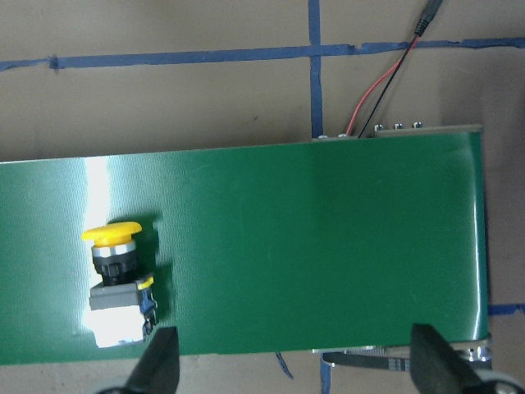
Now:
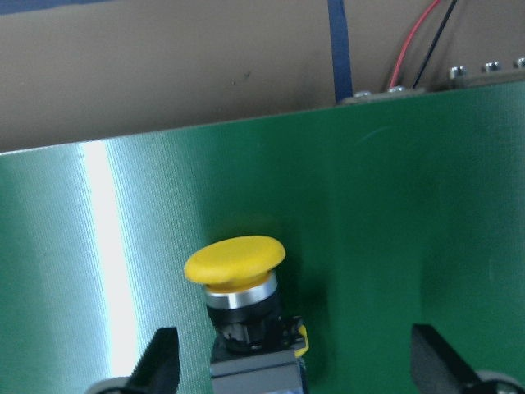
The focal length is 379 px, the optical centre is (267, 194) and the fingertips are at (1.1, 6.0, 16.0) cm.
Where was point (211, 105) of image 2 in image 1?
[230, 136]
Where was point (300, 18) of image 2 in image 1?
[292, 85]
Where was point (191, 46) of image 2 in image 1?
[219, 97]
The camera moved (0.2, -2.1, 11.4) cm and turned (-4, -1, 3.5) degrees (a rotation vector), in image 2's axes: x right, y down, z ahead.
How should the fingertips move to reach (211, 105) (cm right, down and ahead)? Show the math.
Same point in image 1: (230, 136)
Lens distortion: small
Corrected for the turn = (230, 136) rotated by (4, 1, -3.5) degrees = (232, 111)
Parallax in x = 232 - 211 = 21 px
Pixels from centre = 232 - 267 = -35 px
Depth = (focal length × move right - pixels from centre × move ahead) / parallax = (379 × 0.2 - (-35) × 11.4) / 21 = (75.8 - (-399)) / 21 = 474.8 / 21 = 22.6 cm
Right of the camera = (x - centre x) × depth / focal length = (211 - 267) × 22.6 / 379 = -3.3 cm
Down from the camera = (y - centre y) × depth / focal length = (105 - 194) × 22.6 / 379 = -5.3 cm
Offset = (right, down, depth) - fingertips = (-3.3, -5.3, 22.6) - (1.1, 6.0, 16.0) = (-4.4, -11.3, 6.6) cm
Between the fingers? no
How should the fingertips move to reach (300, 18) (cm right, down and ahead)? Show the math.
Same point in image 1: (292, 85)
Lens distortion: small
Corrected for the turn = (292, 85) rotated by (4, 1, -3.5) degrees = (292, 54)
Parallax in y = 54 - 18 = 36 px
Pixels from centre = 54 - 194 = -140 px
Depth = (focal length × move down - pixels from centre × move ahead) / parallax = (379 × (-2.1) - (-140) × 11.4) / 36 = (-795.9 - (-1596)) / 36 = 800.1 / 36 = 22.2 cm
Right of the camera = (x - centre x) × depth / focal length = (300 - 267) × 22.2 / 379 = 1.9 cm
Down from the camera = (y - centre y) × depth / focal length = (18 - 194) × 22.2 / 379 = -10.3 cm
Offset = (right, down, depth) - fingertips = (1.9, -10.3, 22.2) - (1.1, 6.0, 16.0) = (0.8, -16.3, 6.2) cm
Between the fingers? no
